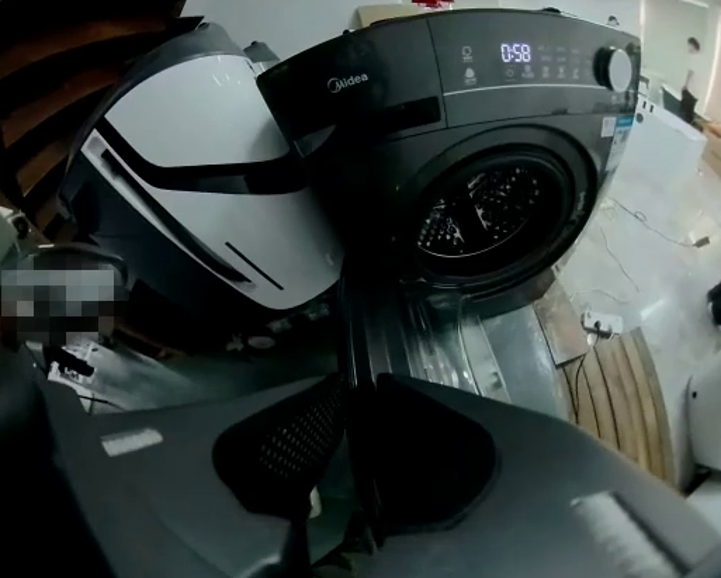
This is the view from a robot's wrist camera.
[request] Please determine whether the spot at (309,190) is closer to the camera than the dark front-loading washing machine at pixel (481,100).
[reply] no
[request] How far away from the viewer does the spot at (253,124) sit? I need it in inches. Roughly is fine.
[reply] 14 in
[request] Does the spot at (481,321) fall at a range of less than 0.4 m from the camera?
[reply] no
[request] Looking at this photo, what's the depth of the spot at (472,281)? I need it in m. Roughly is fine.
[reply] 0.57 m
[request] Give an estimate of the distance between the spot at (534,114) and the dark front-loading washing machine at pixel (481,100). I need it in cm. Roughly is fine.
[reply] 9 cm
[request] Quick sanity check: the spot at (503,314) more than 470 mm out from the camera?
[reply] yes
